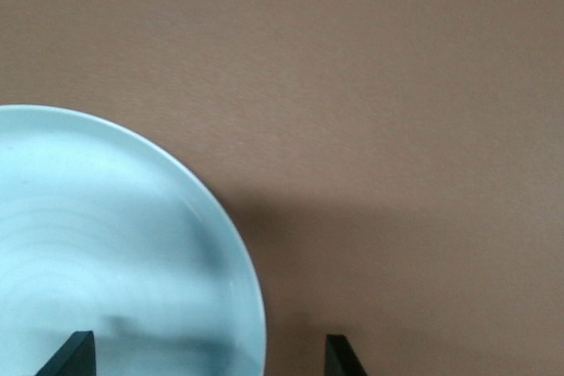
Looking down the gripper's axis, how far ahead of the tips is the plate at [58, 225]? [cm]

1.0

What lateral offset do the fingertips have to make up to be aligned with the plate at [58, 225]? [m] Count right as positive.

-0.066

